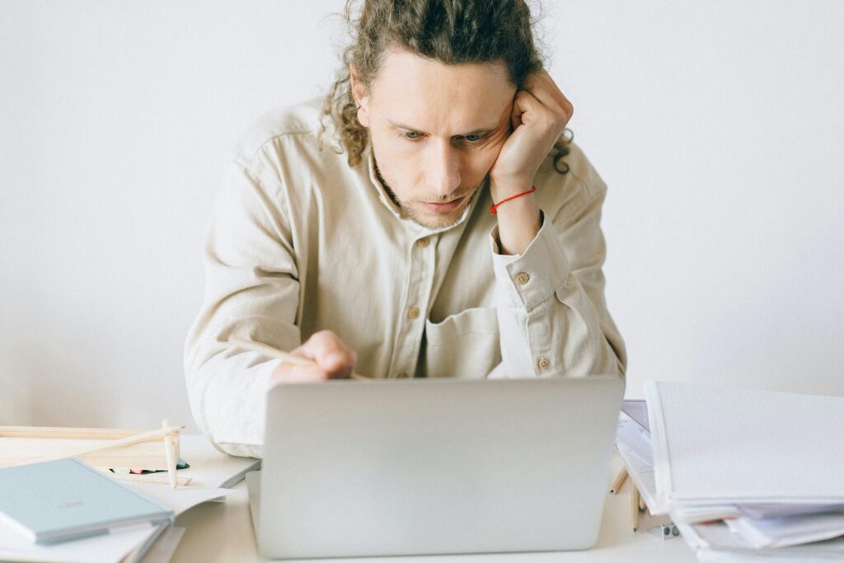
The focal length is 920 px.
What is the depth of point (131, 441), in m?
1.011
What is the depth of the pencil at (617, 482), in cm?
103.7
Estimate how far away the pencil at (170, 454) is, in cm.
96.7
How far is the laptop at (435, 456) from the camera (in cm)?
78.4
